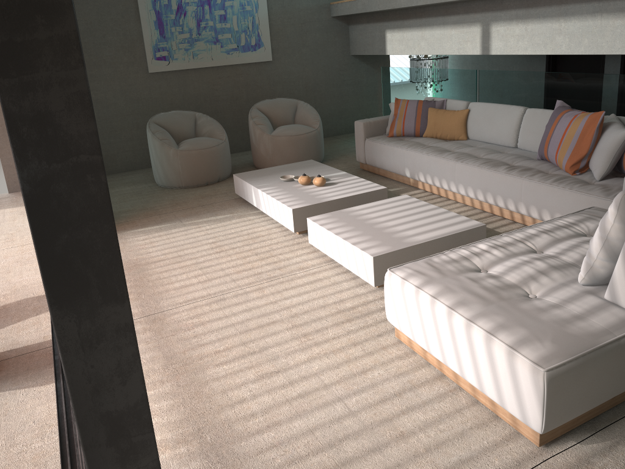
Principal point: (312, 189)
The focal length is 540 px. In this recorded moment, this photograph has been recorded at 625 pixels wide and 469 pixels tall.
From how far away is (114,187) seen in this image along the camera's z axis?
6.36 m

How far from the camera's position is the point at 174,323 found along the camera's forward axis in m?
3.15

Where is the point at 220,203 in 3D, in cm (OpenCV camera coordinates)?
(-92, 14, 539)

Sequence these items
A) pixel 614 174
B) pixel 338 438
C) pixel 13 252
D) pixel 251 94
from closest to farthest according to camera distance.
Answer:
pixel 338 438, pixel 614 174, pixel 13 252, pixel 251 94

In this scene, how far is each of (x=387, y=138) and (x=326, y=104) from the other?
102 inches

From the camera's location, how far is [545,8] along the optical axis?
16.4 feet

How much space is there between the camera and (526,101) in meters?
6.05

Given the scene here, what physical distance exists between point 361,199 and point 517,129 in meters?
1.67

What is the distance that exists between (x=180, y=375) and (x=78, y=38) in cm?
219

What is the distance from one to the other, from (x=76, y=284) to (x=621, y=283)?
213cm

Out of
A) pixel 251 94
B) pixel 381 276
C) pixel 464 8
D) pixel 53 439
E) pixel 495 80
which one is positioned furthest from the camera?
pixel 251 94

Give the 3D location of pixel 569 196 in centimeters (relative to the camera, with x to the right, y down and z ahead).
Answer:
(177, 5, 372)

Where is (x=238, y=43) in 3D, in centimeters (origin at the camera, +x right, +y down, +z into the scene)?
(-101, -200, 738)

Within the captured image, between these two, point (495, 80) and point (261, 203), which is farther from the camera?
point (495, 80)

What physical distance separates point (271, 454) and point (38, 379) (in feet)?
4.58

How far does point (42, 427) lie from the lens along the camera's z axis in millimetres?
2386

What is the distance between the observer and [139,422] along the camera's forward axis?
38.4 inches

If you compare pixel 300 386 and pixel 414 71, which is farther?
pixel 414 71

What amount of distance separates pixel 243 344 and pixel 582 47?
3917mm

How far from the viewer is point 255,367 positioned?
2.67 meters

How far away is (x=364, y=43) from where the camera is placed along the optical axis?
7816 mm

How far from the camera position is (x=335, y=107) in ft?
27.2

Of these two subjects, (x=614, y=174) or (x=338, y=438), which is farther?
(x=614, y=174)
